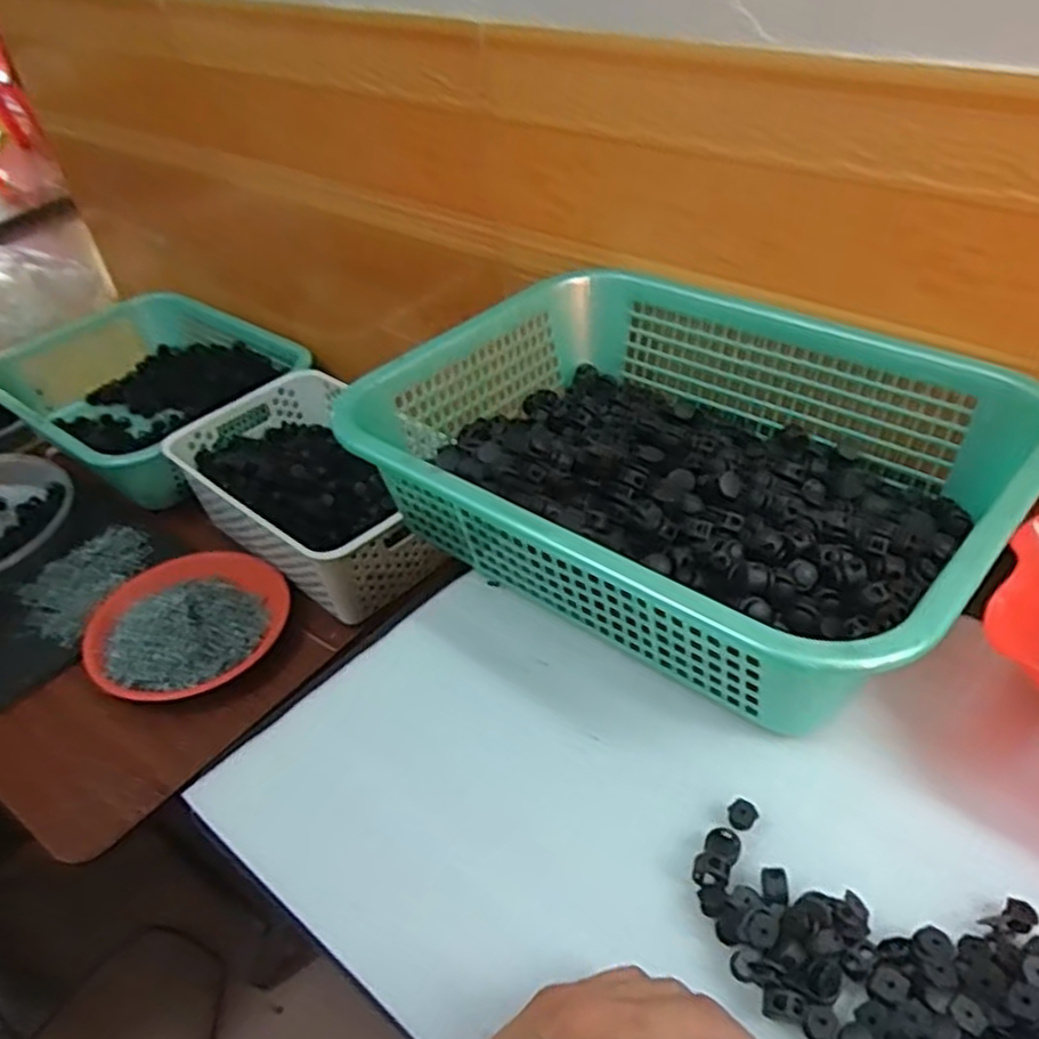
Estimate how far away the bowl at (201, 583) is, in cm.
81.6
